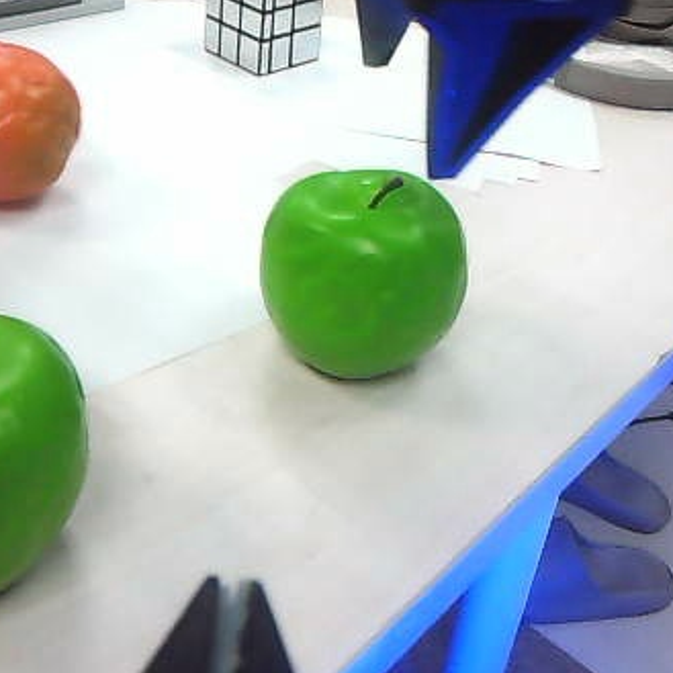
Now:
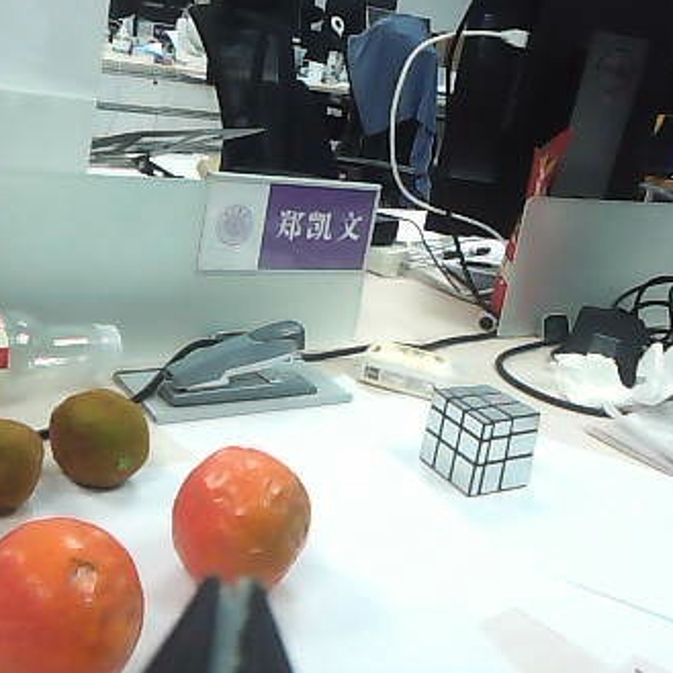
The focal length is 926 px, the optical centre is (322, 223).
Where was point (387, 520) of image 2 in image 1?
[172, 106]
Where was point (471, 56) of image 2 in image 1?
out of view
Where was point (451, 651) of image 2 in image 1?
[248, 205]
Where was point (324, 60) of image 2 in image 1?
out of view
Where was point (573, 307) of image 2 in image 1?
out of view
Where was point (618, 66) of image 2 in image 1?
out of view
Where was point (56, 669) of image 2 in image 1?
out of view
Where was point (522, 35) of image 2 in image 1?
out of view
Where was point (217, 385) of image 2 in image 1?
out of view
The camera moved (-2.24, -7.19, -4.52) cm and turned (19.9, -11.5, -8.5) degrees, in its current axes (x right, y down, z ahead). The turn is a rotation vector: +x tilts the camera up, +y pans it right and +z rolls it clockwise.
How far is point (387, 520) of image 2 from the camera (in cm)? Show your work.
In image 1: (172, 106)
Lens distortion: small
With the camera's turn undone = (172, 106) rotated by (-19.9, 11.5, 8.5) degrees = (354, 424)
Disparity in y = 424 - 520 = -96 px
Pixels from centre = 424 - 223 = 201 px
Depth = (focal length * move down - pixels from centre * move ahead) / disparity = (926 * (-7.19) - 201 * (-4.52)) / (-96) = (-6657.94 - (-908.52)) / (-96) = -5749.42 / (-96) = 59.9 cm
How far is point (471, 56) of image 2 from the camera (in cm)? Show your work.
In image 1: out of view, so can't triangulate
Depth ≈ 118.0 cm
